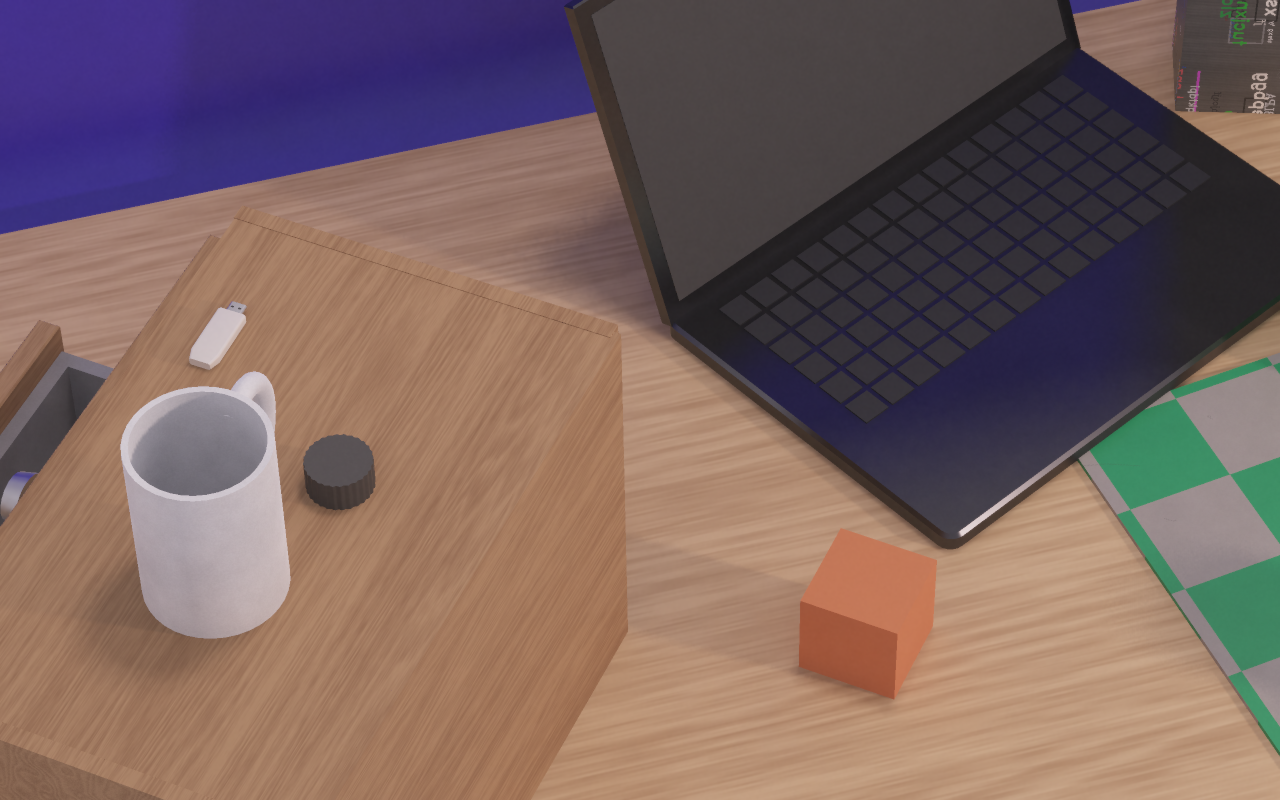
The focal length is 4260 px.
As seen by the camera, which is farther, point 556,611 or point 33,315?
point 33,315

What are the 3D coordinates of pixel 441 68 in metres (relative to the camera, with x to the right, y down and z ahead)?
(-0.111, -0.185, 2.376)

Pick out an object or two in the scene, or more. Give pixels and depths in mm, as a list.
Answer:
- cap (339, 472): 1891 mm
- plug (218, 336): 1962 mm

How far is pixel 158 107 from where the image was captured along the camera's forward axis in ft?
7.67

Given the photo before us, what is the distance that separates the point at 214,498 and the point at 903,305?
22.81 inches

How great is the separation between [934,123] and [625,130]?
0.715 ft

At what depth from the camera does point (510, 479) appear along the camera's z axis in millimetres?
1908

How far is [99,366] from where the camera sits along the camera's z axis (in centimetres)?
213.7

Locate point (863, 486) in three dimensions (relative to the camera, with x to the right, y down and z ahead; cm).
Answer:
(11.5, 4.4, 218.6)

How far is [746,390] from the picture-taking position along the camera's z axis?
2227mm

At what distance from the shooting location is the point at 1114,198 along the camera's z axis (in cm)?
231.0

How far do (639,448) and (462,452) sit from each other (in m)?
0.30

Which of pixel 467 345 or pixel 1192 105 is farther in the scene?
pixel 1192 105

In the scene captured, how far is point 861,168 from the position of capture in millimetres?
2310

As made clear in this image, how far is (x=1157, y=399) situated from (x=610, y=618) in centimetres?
33.2

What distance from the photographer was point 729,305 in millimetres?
2259

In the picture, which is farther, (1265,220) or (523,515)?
(1265,220)

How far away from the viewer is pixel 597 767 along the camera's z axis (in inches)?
81.49
